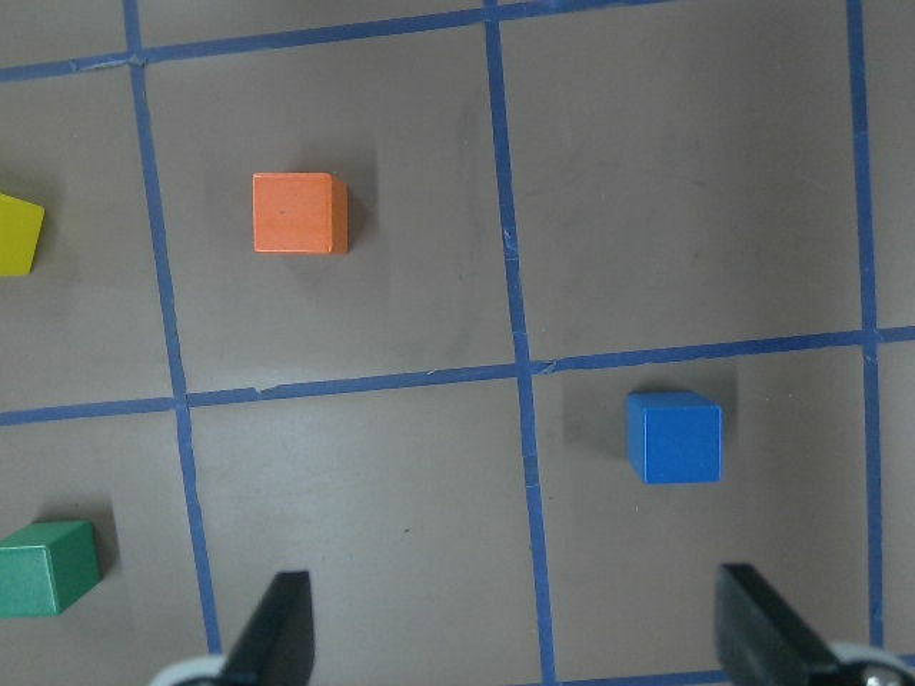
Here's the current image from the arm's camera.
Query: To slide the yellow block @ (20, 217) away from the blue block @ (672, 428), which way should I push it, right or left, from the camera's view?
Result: left
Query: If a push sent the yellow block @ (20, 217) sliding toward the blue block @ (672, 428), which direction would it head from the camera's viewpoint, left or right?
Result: right
